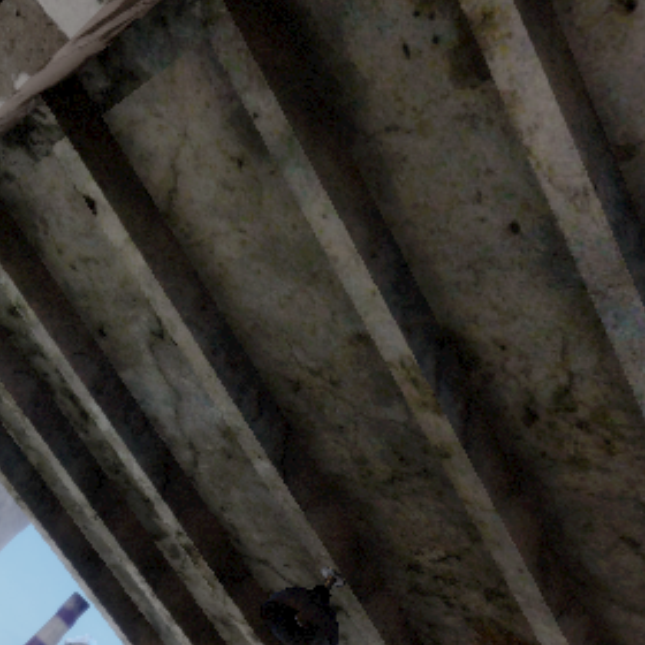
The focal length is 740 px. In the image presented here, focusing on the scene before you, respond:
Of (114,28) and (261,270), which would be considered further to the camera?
(261,270)

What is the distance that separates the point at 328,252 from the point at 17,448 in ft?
14.8

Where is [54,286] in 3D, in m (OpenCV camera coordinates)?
(-1.92, -0.25, 5.01)

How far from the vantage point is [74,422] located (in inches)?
233

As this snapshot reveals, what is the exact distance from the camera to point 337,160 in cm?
348

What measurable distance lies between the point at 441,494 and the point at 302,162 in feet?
7.25

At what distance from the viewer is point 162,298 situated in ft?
13.8

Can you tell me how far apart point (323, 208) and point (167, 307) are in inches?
50.7

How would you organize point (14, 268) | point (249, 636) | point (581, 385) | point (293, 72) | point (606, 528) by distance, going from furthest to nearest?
point (249, 636)
point (14, 268)
point (606, 528)
point (581, 385)
point (293, 72)

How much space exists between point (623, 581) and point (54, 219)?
398 centimetres

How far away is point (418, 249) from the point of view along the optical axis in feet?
12.1

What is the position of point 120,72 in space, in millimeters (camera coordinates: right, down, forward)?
(-1088, -1324, 3858)

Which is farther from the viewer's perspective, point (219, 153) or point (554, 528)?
point (554, 528)

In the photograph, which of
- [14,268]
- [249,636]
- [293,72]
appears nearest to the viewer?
[293,72]

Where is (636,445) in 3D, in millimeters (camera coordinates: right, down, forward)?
(1431, 592, 3762)

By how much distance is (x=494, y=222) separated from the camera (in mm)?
3459

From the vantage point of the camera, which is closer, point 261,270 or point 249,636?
point 261,270

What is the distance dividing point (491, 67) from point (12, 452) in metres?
5.56

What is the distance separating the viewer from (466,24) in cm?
307

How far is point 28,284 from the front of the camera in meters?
4.87

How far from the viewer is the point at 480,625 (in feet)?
16.3

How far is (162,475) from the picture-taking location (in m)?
5.42

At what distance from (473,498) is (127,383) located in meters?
2.61
